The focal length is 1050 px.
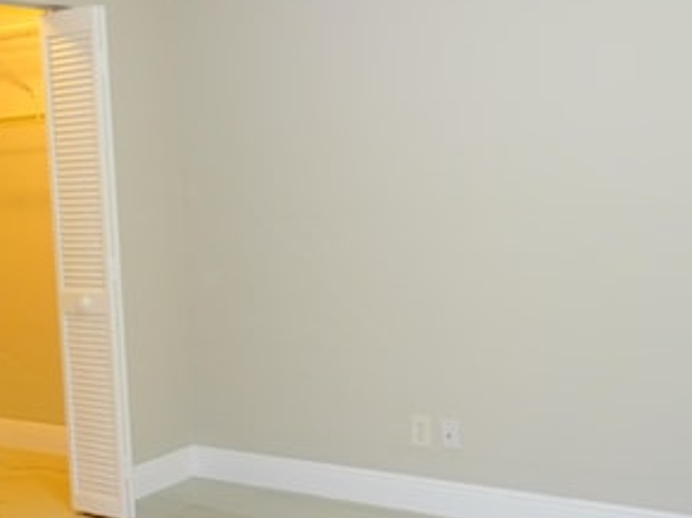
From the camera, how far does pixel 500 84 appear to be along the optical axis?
3929 mm

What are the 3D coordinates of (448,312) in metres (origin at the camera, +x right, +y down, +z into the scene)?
(0.39, 0.21, 4.12)

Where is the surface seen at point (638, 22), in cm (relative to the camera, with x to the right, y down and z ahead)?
(98, -80, 368)

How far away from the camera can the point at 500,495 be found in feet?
13.4

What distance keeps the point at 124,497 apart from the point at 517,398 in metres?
1.60

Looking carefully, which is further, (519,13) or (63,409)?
(63,409)

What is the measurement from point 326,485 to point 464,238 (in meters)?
1.24

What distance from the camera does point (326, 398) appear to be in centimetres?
445

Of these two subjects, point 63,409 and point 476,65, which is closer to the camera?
point 476,65

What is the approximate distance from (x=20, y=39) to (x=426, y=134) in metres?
2.22

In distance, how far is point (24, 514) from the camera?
4.33 m

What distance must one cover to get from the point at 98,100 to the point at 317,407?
1579 mm

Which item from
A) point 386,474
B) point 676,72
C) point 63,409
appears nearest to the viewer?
point 676,72

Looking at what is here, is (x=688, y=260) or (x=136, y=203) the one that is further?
(x=136, y=203)

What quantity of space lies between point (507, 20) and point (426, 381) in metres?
1.41

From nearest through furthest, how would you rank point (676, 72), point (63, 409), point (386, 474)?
point (676, 72), point (386, 474), point (63, 409)

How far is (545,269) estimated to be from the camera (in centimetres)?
391

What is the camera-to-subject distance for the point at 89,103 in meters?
4.06

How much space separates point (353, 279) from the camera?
14.2ft

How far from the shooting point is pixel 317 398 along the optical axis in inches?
176

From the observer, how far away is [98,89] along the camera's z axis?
401 cm

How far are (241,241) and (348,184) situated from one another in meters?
0.60

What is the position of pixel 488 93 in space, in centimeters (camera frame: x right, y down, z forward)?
(52, -61, 396)
